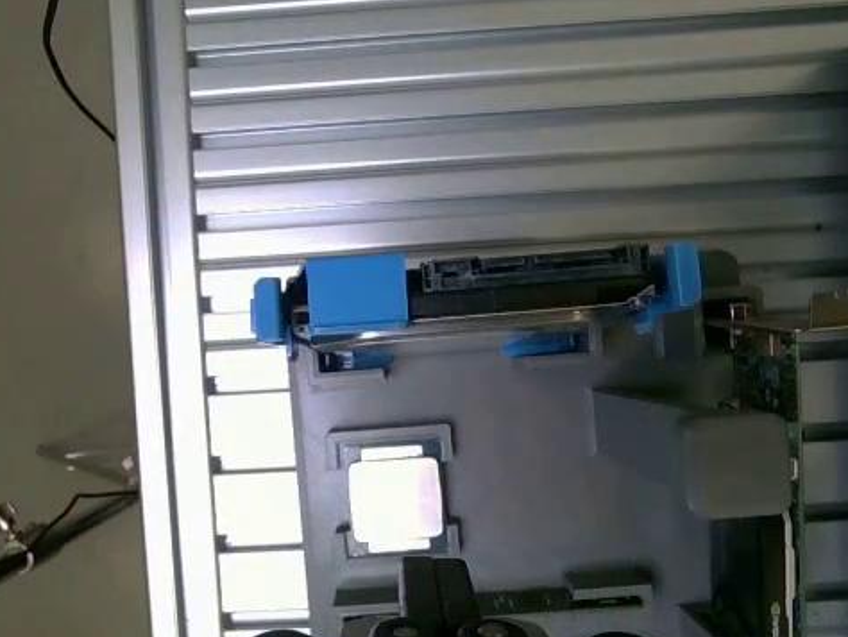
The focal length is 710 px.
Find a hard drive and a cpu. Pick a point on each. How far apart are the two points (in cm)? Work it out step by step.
Hard drive: at (523, 285), depth ≈ 18.6 cm
Cpu: at (392, 496), depth ≈ 32.2 cm
Offset in the image plane ≈ 8.5 cm
Depth offset = 32.2 - 18.6 = 13.6 cm
Straight-line distance = sqrt(offset in the image plane^2 + depth offset^2) = sqrt(8.5^2 + 13.6^2) = 16.0 cm
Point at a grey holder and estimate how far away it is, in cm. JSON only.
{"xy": [559, 496], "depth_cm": 33.3}
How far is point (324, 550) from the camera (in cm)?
33.7
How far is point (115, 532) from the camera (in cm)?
120.8
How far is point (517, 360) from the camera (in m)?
0.332
